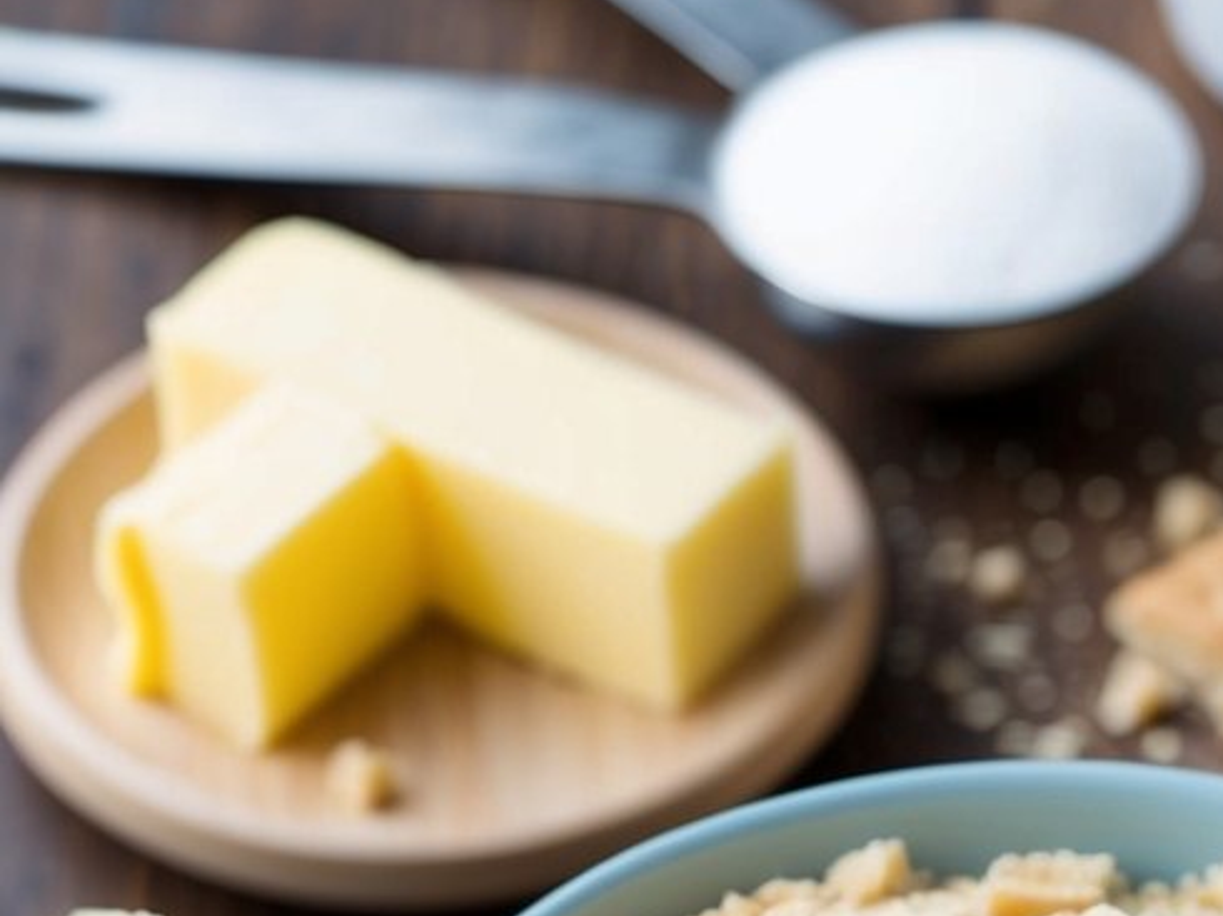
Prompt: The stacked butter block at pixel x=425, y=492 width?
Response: 3.5 inches

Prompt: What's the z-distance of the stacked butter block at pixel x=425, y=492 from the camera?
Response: 28.5 inches

